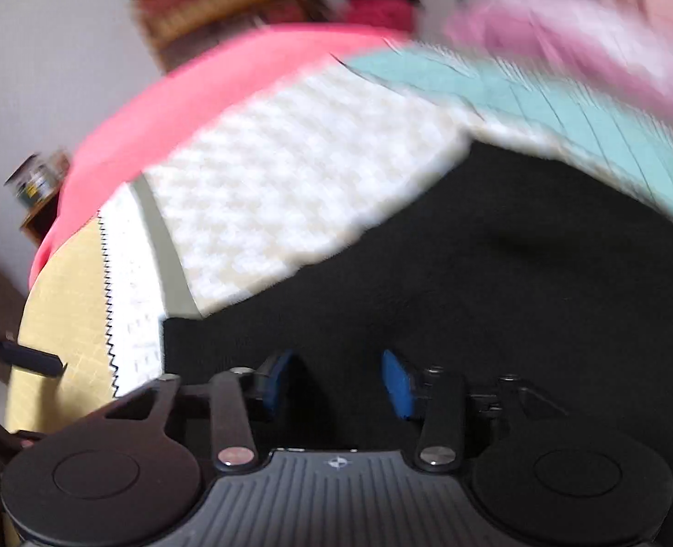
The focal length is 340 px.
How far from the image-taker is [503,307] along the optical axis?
0.152 metres

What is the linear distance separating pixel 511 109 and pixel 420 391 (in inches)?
10.65

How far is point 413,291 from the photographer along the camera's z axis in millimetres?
174

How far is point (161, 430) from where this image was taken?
6.1 centimetres

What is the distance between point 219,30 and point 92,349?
68.40 inches

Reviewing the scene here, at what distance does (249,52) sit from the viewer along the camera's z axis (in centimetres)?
44.8

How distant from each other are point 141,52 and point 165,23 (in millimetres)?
282

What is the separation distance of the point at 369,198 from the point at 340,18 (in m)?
1.902

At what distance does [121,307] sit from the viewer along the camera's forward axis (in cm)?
23.2

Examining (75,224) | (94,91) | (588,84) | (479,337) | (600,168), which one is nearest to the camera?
(479,337)

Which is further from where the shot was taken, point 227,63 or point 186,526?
point 227,63

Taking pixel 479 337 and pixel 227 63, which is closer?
pixel 479 337

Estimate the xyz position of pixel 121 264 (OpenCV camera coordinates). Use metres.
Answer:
(-0.194, -0.008, 0.267)

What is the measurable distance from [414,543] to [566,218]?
7.38 inches

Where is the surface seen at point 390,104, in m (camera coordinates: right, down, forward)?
(0.054, -0.171, 0.316)

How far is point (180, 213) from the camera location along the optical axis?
29.3cm

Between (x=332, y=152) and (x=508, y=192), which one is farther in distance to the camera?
(x=332, y=152)

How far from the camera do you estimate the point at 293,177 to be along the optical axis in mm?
283

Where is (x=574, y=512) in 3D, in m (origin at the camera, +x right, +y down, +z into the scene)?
(0.038, 0.038, 0.034)

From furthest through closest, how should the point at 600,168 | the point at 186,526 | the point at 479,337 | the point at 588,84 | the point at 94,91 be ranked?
the point at 94,91 → the point at 588,84 → the point at 600,168 → the point at 479,337 → the point at 186,526

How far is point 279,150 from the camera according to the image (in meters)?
0.316

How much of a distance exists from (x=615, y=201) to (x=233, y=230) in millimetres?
273

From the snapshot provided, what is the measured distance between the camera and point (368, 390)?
5.81 inches
